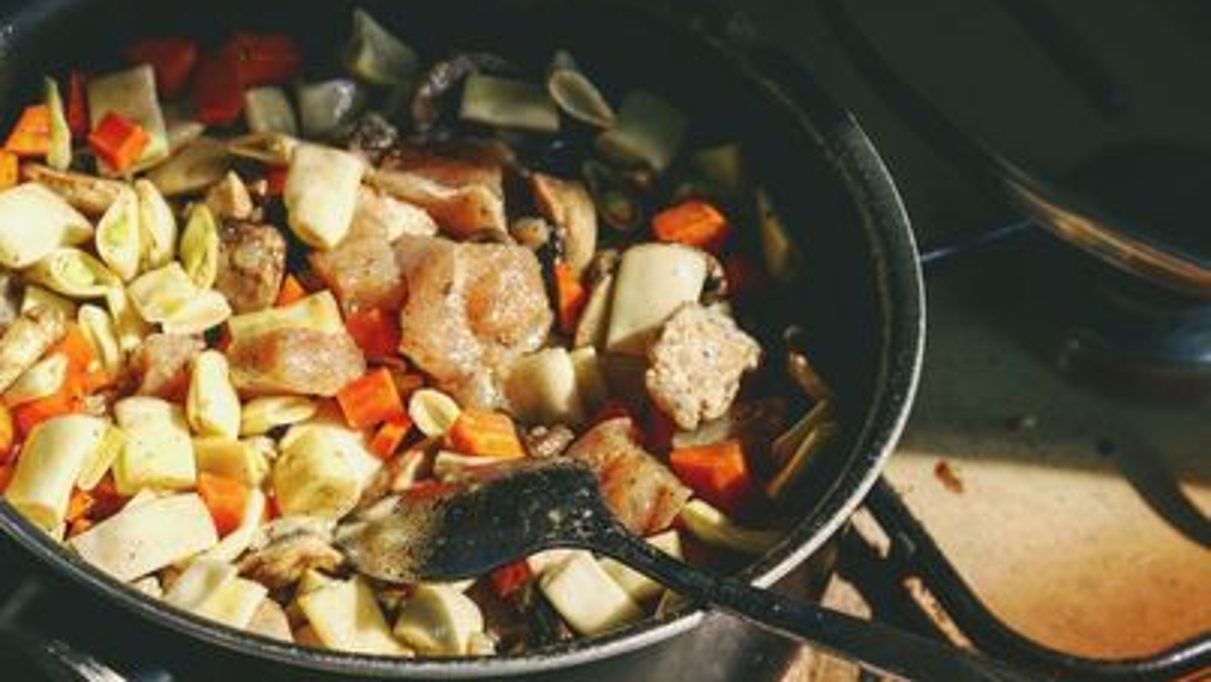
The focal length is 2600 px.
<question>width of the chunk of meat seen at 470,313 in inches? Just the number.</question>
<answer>1.3</answer>
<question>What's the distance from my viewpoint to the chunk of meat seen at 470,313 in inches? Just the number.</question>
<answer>22.9</answer>
